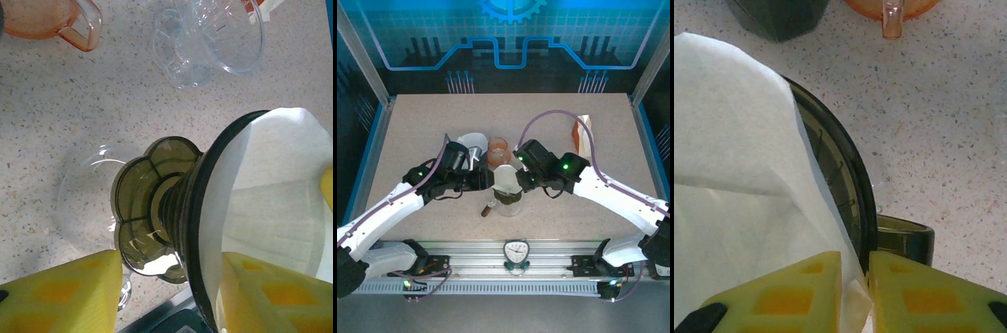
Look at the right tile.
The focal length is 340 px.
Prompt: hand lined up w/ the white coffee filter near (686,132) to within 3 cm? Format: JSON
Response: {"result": false}

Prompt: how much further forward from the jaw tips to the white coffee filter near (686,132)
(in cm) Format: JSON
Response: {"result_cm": 3.4}

